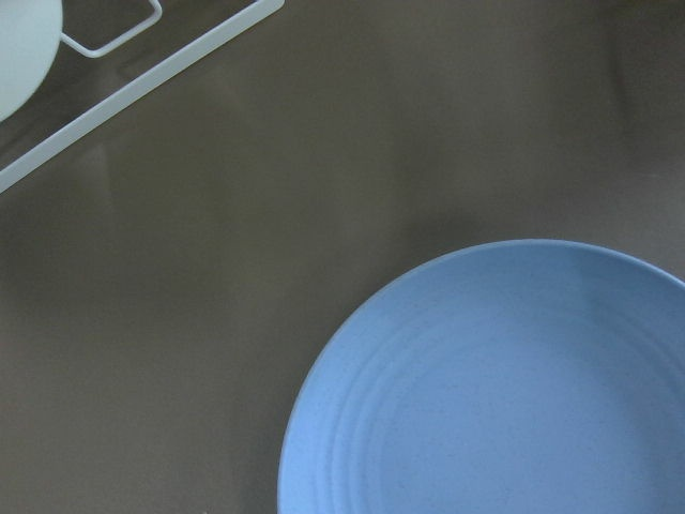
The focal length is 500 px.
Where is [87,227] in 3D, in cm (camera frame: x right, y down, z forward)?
(-13.2, -1.7, 25.7)

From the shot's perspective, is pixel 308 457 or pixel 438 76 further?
pixel 438 76

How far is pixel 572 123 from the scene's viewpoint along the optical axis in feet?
0.81

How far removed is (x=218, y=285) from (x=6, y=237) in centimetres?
11.6

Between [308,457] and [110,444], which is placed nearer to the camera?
[308,457]

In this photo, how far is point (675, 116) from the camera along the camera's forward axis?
0.796ft

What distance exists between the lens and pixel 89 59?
0.848 feet

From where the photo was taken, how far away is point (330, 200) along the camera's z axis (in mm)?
251

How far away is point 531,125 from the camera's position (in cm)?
24.6

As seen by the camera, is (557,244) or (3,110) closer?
(3,110)

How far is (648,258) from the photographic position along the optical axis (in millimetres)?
241

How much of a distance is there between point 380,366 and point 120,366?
0.13 metres

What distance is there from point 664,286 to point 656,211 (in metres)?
0.04

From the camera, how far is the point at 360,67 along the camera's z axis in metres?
0.25

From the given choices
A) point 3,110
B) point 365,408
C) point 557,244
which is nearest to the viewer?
point 3,110

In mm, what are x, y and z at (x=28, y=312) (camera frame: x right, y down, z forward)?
(-163, 27, 257)

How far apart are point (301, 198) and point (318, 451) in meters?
0.12

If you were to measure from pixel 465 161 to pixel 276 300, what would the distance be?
11.7cm

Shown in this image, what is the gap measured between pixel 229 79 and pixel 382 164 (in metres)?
0.09

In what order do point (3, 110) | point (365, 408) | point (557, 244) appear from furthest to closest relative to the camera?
point (365, 408) → point (557, 244) → point (3, 110)

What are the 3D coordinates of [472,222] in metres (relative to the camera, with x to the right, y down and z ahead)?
(0.064, -0.019, 0.246)

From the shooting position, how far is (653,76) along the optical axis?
0.24m

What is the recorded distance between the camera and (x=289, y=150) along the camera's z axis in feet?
0.83
